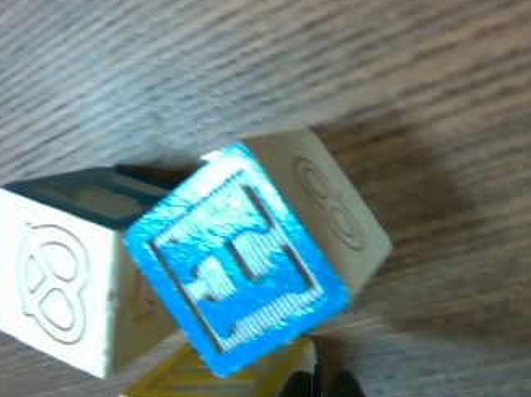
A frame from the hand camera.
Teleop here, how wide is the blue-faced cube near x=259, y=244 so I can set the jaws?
Close to 40 mm.
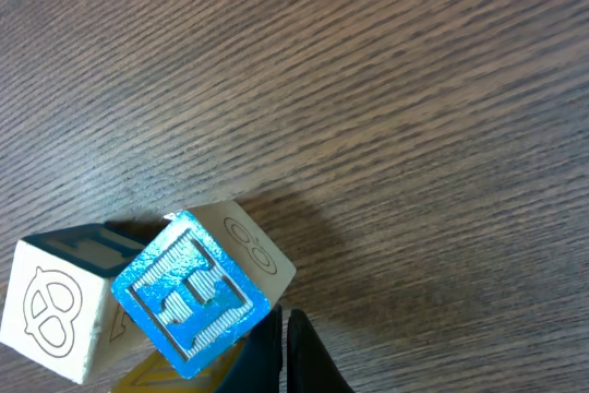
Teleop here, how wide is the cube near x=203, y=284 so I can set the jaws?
Close to 39 mm.
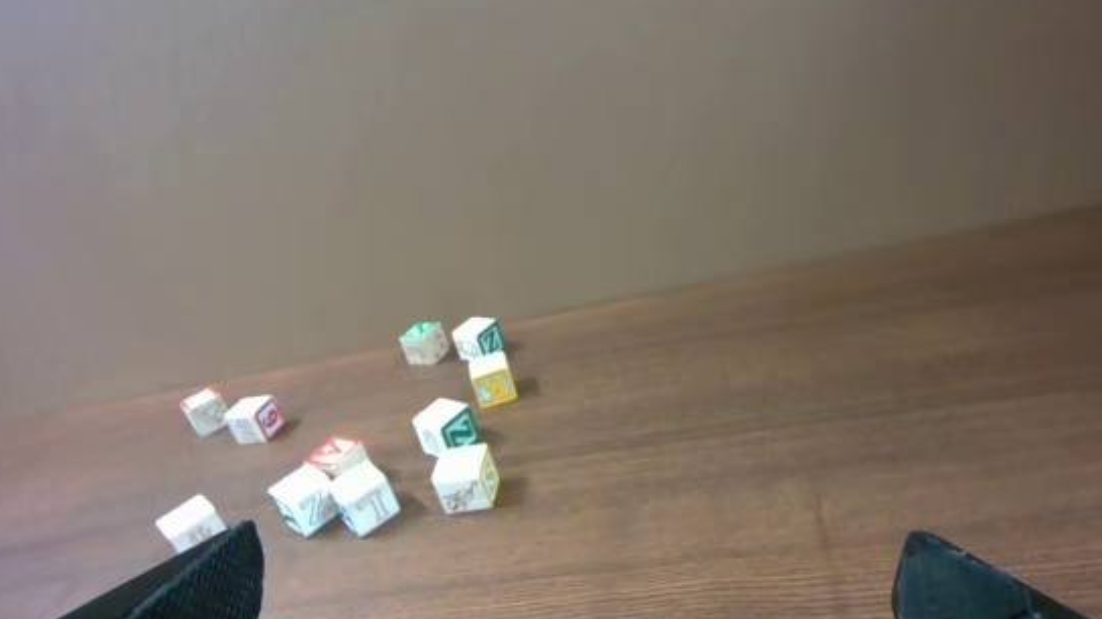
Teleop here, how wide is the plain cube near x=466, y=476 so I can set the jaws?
Close to 40 mm.
